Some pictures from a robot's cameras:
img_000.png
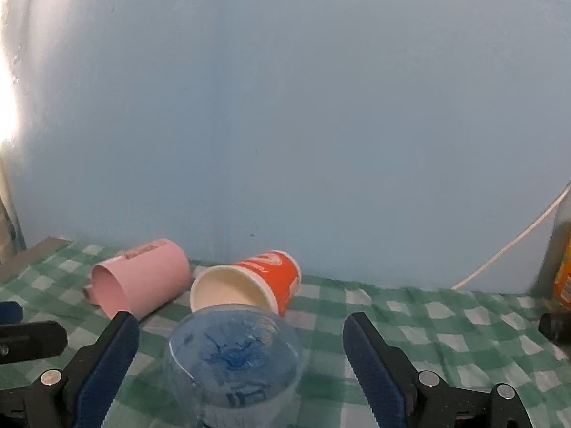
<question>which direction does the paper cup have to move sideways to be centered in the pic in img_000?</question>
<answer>right</answer>
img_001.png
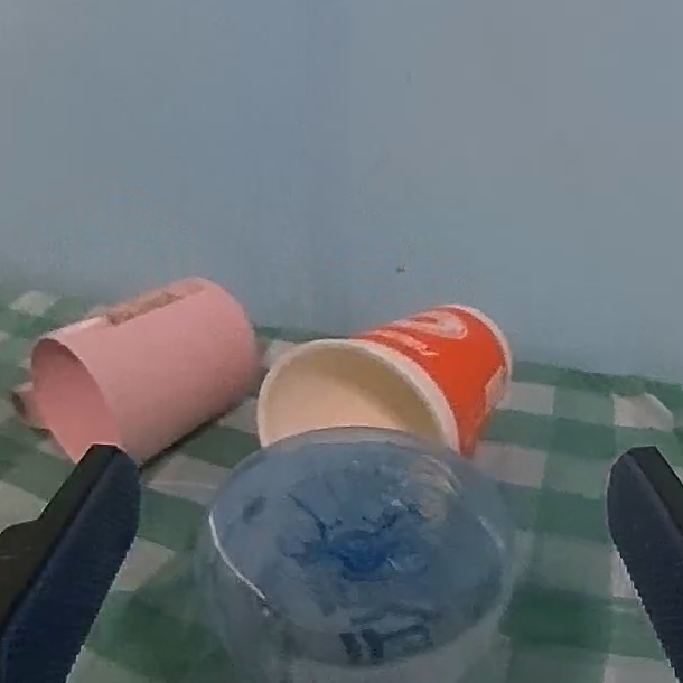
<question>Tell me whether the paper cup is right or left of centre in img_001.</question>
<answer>left</answer>
